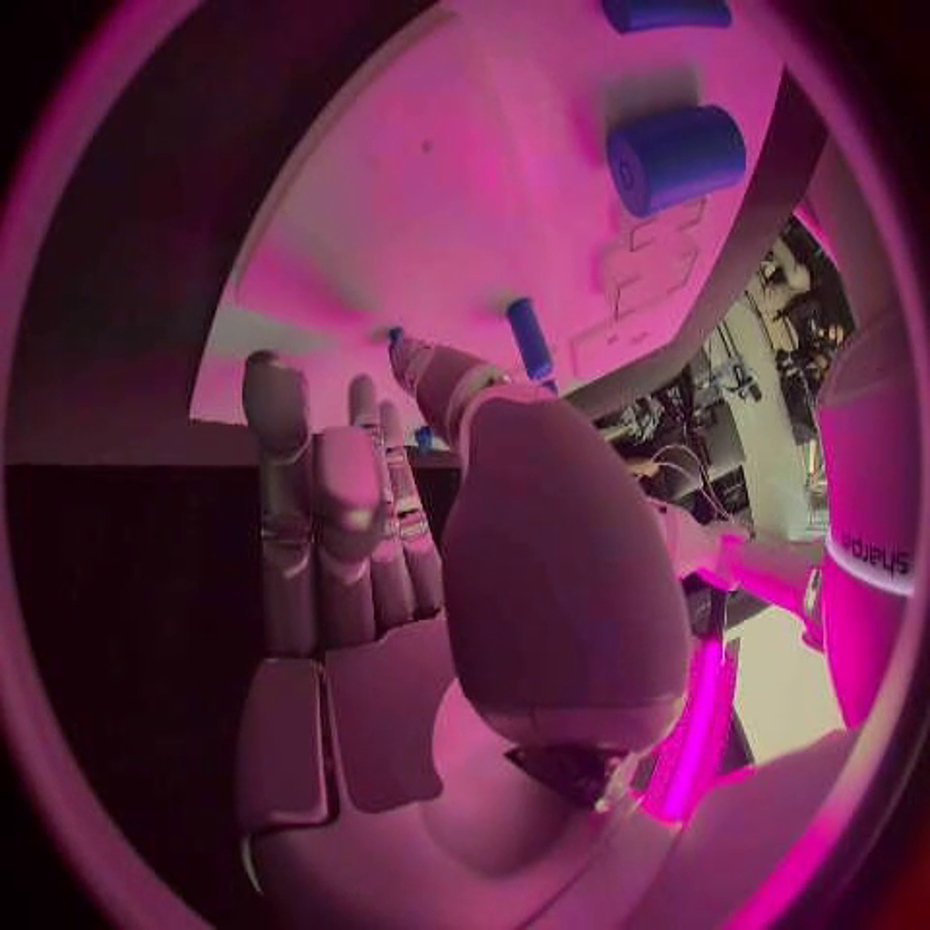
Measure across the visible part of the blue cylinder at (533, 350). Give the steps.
Physical size ≈ 4.3 cm
Edge pixels: (516, 300), (543, 379)
Size in the image = √((543 − 516)² + (379 − 300)²) = 83 px
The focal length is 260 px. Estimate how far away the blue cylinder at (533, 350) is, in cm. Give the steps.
Distance from the camera = focal length × physical size ÷ size in the image = 260 × 4.3 ÷ 83 = 13.5 cm
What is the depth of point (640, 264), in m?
0.123
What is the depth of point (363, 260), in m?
0.090
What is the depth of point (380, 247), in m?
0.088
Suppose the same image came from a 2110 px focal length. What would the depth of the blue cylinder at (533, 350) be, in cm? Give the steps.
Distance from the camera = focal length × physical size ÷ size in the image = 2110 × 4.3 ÷ 83 = 109.3 cm
